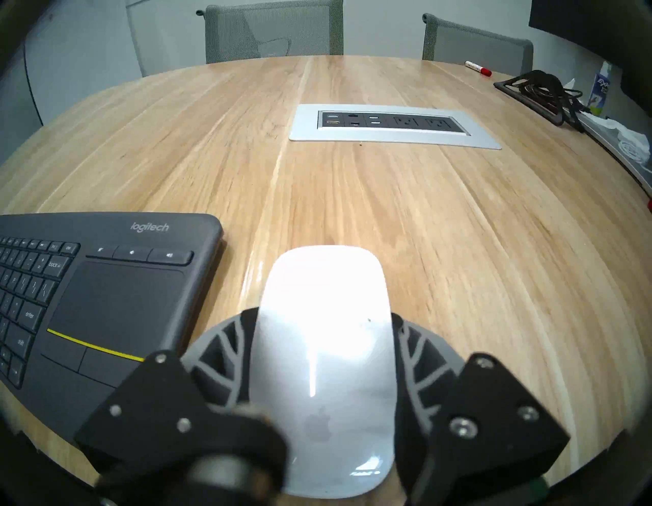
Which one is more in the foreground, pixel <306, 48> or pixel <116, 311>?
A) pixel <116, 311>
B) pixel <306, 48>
A
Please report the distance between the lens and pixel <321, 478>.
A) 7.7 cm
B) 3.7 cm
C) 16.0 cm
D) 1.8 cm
A
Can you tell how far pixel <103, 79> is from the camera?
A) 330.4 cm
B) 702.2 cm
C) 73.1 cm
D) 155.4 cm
D
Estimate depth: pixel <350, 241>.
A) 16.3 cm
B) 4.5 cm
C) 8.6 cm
A
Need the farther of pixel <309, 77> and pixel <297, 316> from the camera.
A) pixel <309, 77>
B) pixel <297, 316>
A
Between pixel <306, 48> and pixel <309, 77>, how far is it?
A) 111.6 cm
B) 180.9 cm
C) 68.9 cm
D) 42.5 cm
D
